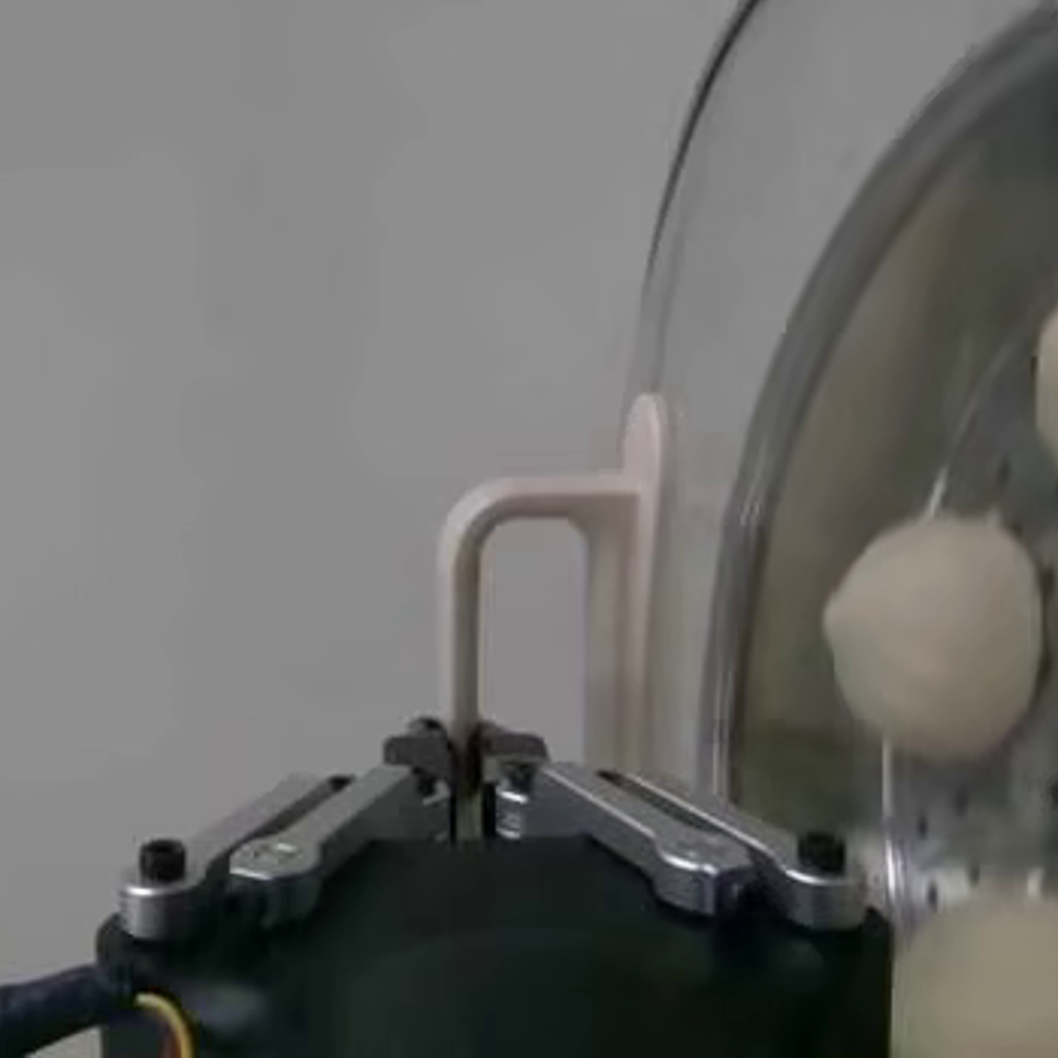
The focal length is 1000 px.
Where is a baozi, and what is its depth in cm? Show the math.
Position in the image: (935, 618)
Opposite edges: (934, 518), (934, 760)
Size in pixels = 760 − 518 = 242 px
Real size ≈ 7.6 cm
Distance from the camera = focal length × real size ÷ size in pixels = 1000 × 7.6 ÷ 242 = 31.4 cm
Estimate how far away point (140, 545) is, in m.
0.558
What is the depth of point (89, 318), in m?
0.534
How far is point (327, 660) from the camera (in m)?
0.577
